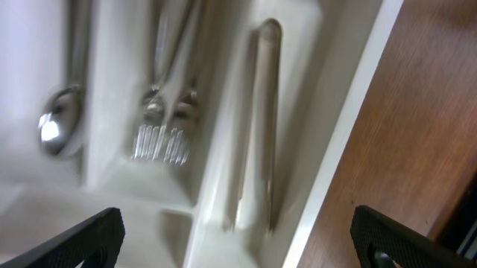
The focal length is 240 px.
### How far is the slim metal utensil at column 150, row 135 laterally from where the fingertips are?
3.6 inches left

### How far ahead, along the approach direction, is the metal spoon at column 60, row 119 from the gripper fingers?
5.9 inches

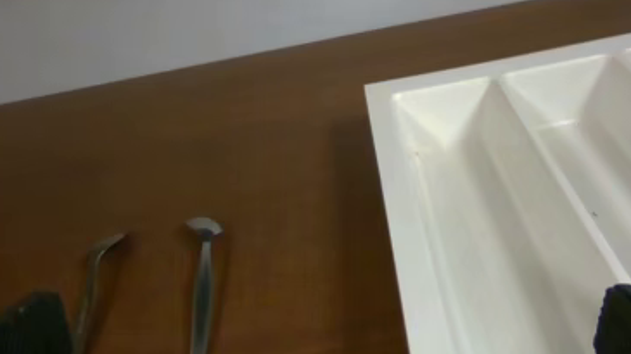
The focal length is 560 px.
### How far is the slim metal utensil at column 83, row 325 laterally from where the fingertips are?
6.0 inches left

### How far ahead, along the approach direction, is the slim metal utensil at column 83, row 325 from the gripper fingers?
6.9 inches

